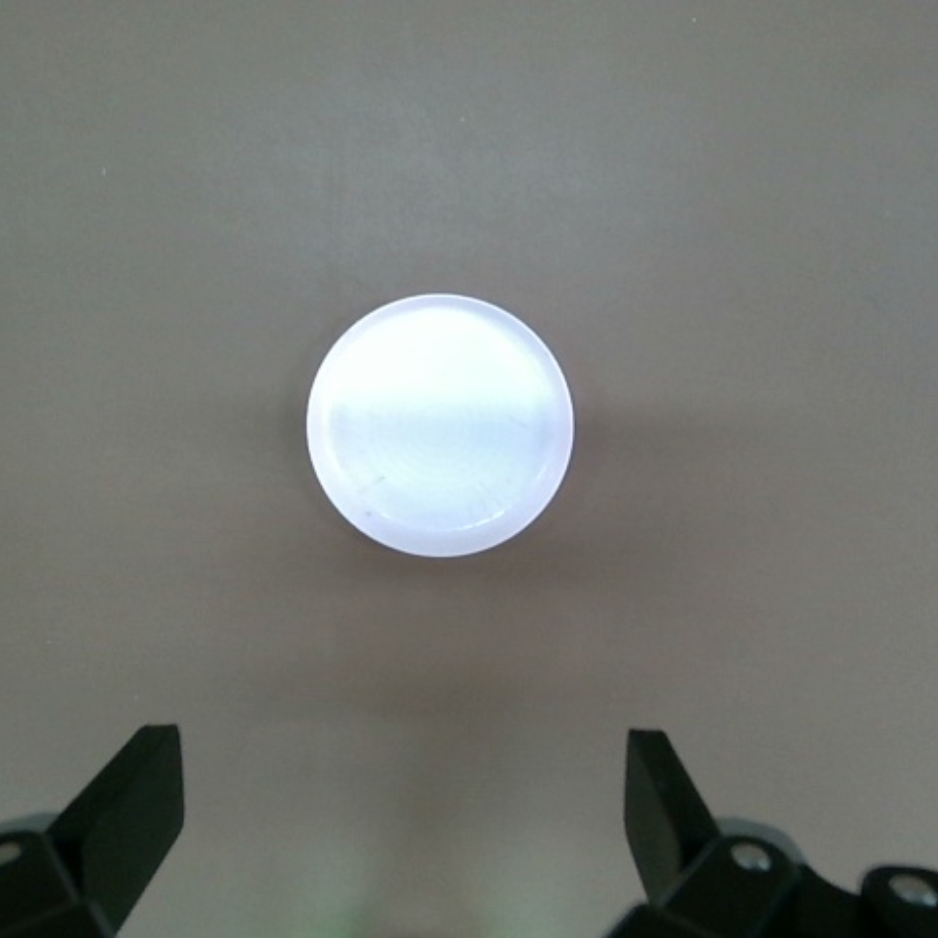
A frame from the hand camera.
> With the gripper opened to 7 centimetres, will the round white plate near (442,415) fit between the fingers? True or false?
false
